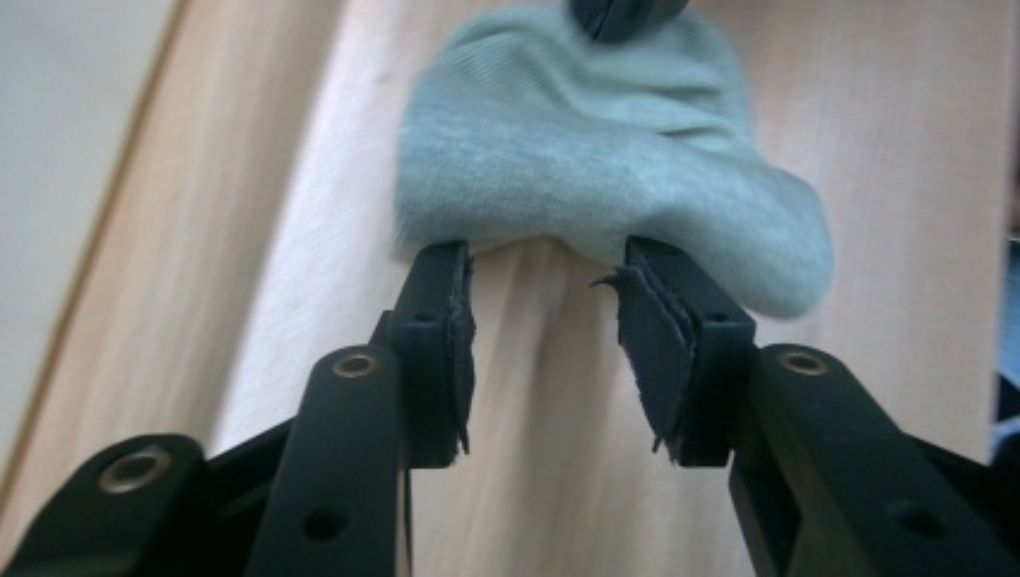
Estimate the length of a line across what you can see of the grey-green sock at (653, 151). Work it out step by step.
Real span ~ 7.1 cm
Opposite edges: (405, 111), (789, 174)
Span in pixels = sqrt((789 - 405)**2 + (174 - 111)**2) = 389 px
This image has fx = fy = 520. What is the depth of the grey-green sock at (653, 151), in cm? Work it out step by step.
Depth = focal length * real span / span in pixels = 520 * 7.1 / 389 = 9.5 cm
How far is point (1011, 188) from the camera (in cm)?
12.8
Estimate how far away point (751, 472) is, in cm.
7.3
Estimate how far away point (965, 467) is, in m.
0.07
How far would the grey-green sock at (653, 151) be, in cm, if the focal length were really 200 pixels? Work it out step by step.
Depth = focal length * real span / span in pixels = 200 * 7.1 / 389 = 3.7 cm
